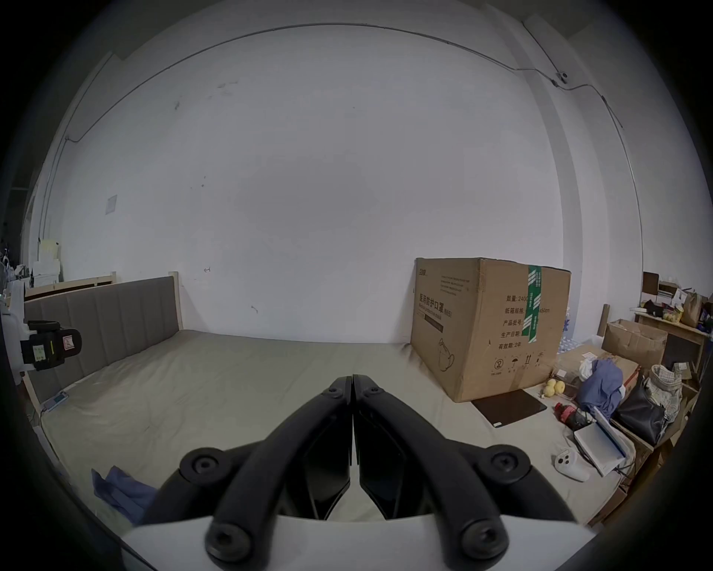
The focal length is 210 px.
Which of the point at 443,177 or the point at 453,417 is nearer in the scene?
the point at 453,417

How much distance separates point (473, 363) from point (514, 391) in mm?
299

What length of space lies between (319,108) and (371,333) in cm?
143.8

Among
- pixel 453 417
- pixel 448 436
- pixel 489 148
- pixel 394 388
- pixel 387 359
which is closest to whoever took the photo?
pixel 448 436

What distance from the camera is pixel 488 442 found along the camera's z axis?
39.9cm

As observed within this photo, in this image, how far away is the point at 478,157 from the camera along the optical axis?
1.08m

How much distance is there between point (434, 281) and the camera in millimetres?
912

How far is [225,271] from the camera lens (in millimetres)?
1106

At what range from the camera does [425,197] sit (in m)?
1.11

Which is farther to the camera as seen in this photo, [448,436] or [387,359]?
[387,359]

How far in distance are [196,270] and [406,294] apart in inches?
51.75

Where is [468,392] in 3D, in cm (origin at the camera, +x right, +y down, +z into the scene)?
(39.2, 37.3, 61.1)

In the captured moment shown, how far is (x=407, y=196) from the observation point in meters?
1.11

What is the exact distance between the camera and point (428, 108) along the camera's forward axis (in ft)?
3.38

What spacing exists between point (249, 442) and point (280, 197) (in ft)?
3.74

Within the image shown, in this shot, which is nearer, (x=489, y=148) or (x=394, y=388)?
(x=394, y=388)

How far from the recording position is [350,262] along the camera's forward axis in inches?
45.02

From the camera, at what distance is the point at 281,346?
3.454 ft

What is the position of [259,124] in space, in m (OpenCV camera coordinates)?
(-0.625, -1.038, 0.999)

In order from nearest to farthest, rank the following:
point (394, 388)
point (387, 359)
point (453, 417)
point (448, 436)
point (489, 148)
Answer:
1. point (448, 436)
2. point (453, 417)
3. point (394, 388)
4. point (387, 359)
5. point (489, 148)

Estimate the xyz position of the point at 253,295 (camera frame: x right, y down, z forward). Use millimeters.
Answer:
(-600, 54, 1132)

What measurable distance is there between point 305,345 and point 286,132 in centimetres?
126.9

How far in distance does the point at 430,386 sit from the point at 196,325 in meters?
1.41
